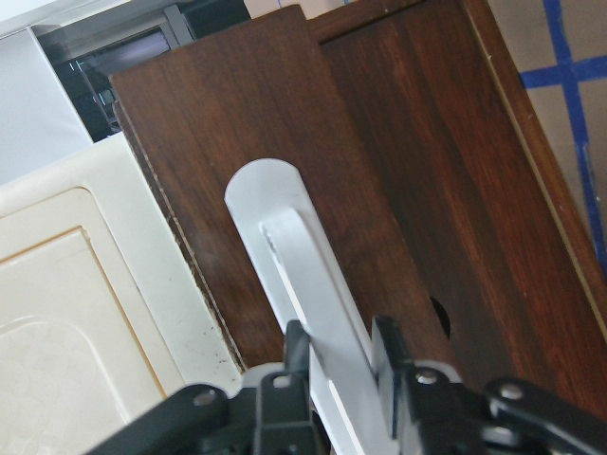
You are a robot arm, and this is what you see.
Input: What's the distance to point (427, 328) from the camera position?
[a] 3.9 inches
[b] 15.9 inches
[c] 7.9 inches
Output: c
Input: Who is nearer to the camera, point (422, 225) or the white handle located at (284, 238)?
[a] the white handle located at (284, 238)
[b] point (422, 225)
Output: a
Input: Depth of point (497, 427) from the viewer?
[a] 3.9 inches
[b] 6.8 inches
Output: a
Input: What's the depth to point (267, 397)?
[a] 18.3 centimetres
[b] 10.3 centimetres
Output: b
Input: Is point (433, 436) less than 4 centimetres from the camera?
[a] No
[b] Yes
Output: a
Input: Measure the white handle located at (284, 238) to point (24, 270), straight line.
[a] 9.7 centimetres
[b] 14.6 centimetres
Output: b
